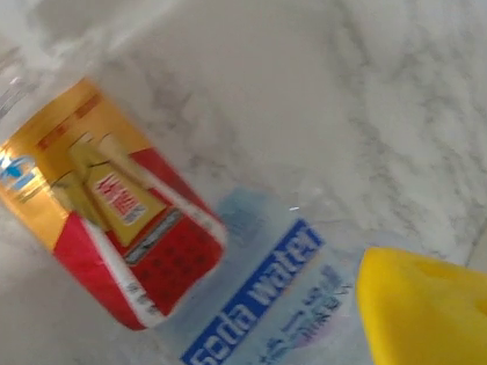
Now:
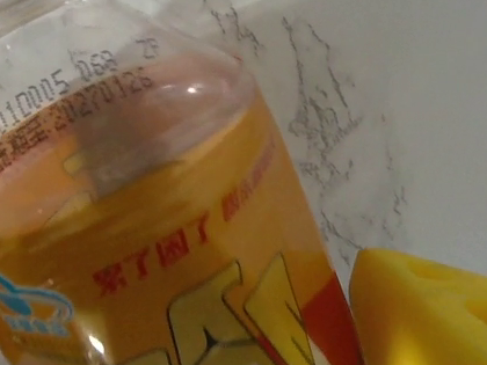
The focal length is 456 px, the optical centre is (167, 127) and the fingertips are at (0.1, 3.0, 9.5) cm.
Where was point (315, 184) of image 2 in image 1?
[179, 133]
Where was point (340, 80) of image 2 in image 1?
[171, 75]
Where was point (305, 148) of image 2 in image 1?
[164, 115]
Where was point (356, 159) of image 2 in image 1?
[197, 114]
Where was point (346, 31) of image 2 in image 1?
[164, 51]
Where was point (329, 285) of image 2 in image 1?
[149, 150]
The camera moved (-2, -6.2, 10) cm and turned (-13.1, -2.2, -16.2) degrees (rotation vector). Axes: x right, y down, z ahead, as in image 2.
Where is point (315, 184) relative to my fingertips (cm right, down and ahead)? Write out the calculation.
In image 1: (179, 133)
Lens distortion: small
Without the rotation = (179, 133) rotated by (13.1, 2.2, 16.2) degrees = (210, 34)
Disparity in y = 34 − 184 = -150 px
Pixels from centre = 34 − 127 = -93 px
Depth = (focal length × move down − pixels from centre × move ahead) / disparity = (456 × (-6.2) − (-93) × 10) / (-150) = (-2827.2 − (-930)) / (-150) = -1897.2 / (-150) = 12.6 cm
Right of the camera = (x − centre x) × depth / focal length = (315 − 167) × 12.6 / 456 = 4.1 cm
Down from the camera = (y − centre y) × depth / focal length = (184 − 127) × 12.6 / 456 = 1.6 cm
Offset = (right, down, depth) − fingertips = (4.1, 1.6, 12.6) − (0.1, 3.0, 9.5) = (4.0, -1.4, 3.1) cm
Would the fingertips close on that exact spot? no
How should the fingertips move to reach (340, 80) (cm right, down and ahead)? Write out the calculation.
In image 1: (171, 75)
Lens distortion: small
Without the rotation = (171, 75) rotated by (13.1, 2.2, 16.2) degrees = (219, -28)
Disparity in x = 219 − 340 = -121 px
Pixels from centre = 219 − 167 = 52 px
Depth = (focal length × move right − pixels from centre × move ahead) / disparity = (456 × (-2) − 52 × 10) / (-121) = (-912 − 520) / (-121) = -1432 / (-121) = 11.8 cm
Right of the camera = (x − centre x) × depth / focal length = (340 − 167) × 11.8 / 456 = 4.5 cm
Down from the camera = (y − centre y) × depth / focal length = (80 − 127) × 11.8 / 456 = -1.2 cm
Offset = (right, down, depth) − fingertips = (4.5, -1.2, 11.8) − (0.1, 3.0, 9.5) = (4.4, -4.2, 2.3) cm
Would the fingertips close on that exact spot? no
